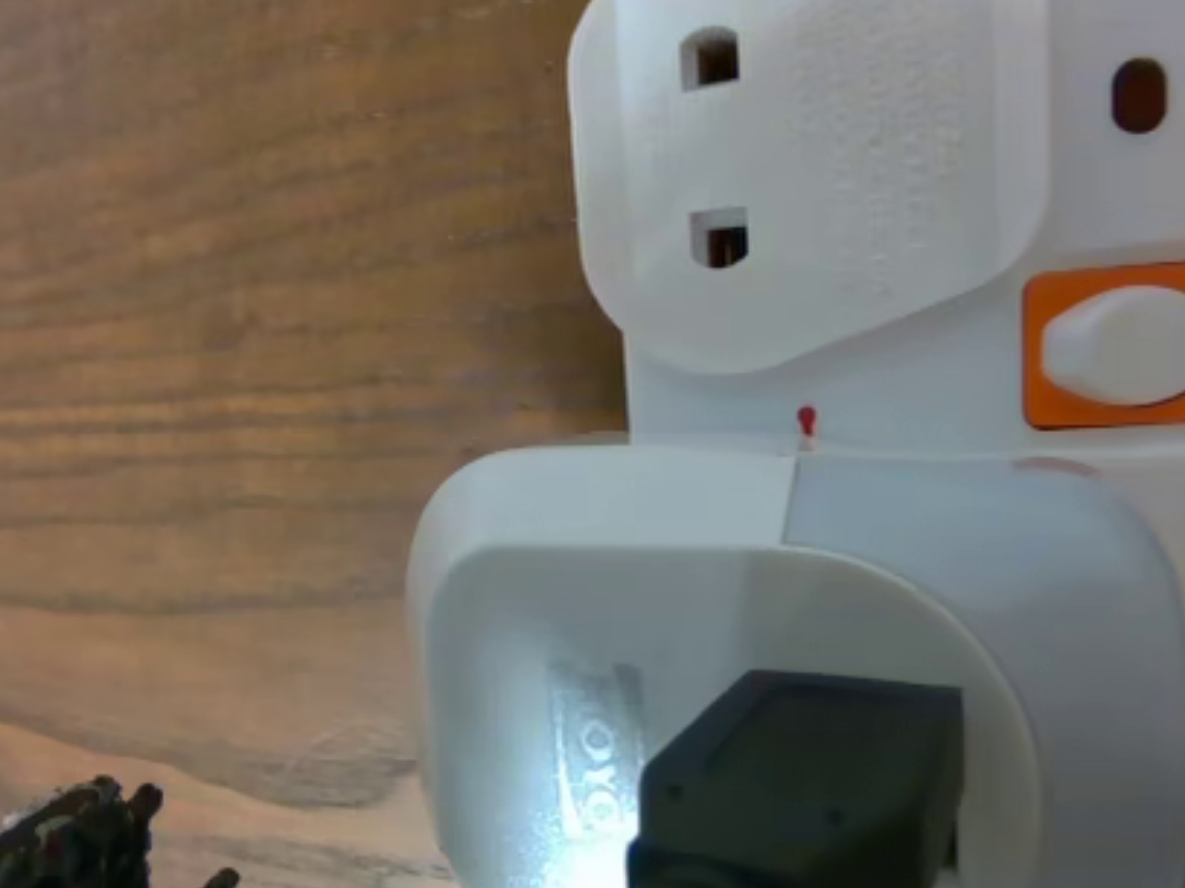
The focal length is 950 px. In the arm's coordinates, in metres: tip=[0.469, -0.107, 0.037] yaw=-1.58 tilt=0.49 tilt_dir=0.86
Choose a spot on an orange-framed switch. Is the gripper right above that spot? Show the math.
Orange-framed switch: at (1142, 347)
Spot straight below the gripper: (577, 834)
Error right in the image: about 0.051 m
Error up in the image: about 0.048 m
Image right, in the arm's axes = (cos(yaw), sin(yaw)) = (cos(-1.58), sin(-1.58)) = (-0.009, -1.000)
Image up, in the arm's axes = (-sin(yaw), cos(yaw)) = (1.000, -0.009)
Move = error right * image right + error up * image up = 0.051 * (-0.009, -1.000) + 0.048 * (1.000, -0.009) = (0.048, -0.051) m
Target = tip + move = (0.469, -0.107) + (0.048, -0.051) = (0.517, -0.158) m
Distance to move = sqrt(0.048^2 + (-0.051)^2) = 0.070 m
Lined up (within 0.02 m)? 0.070 >= 0.02, so no
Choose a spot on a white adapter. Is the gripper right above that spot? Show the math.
White adapter: at (528, 639)
Spot straight below the gripper: (577, 834)
Error right in the image: about -0.001 m
Error up in the image: about 0.022 m
Image right, in the arm's axes = (cos(yaw), sin(yaw)) = (cos(-1.58), sin(-1.58)) = (-0.009, -1.000)
Image up, in the arm's axes = (-sin(yaw), cos(yaw)) = (1.000, -0.009)
Move = error right * image right + error up * image up = -0.001 * (-0.009, -1.000) + 0.022 * (1.000, -0.009) = (0.022, 0.001) m
Target = tip + move = (0.469, -0.107) + (0.022, 0.001) = (0.491, -0.106) m
Distance to move = sqrt(0.022^2 + 0.001^2) = 0.022 m
Lined up (within 0.02 m)? 0.022 >= 0.02, so no
